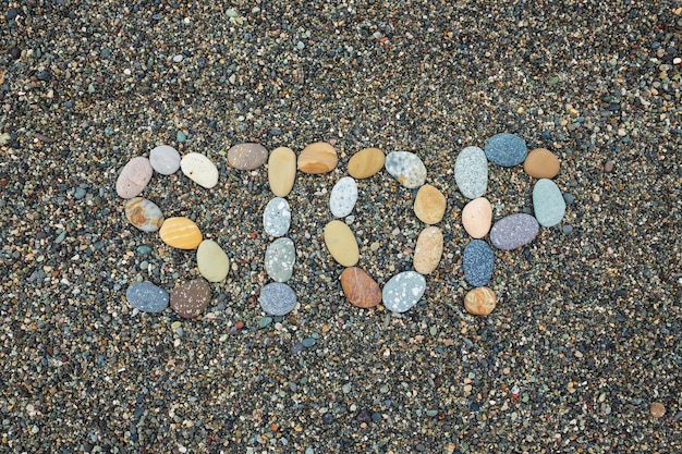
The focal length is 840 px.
Say the depth of the blue pebble at (478, 262). Measure in centimeters. No need to be exact. Don't use digits.
Answer:
ninety centimetres
Checking: how far is the light colored stone at (282, 171) from my camera right now (centimeters)? No need to be exact. Don't use digits.
Answer:
ninety-one centimetres
The flat oval stone at (472, 172) is how far from the camera (centimeters)? No need to be exact. Don't use digits.
Answer:
ninety-one centimetres
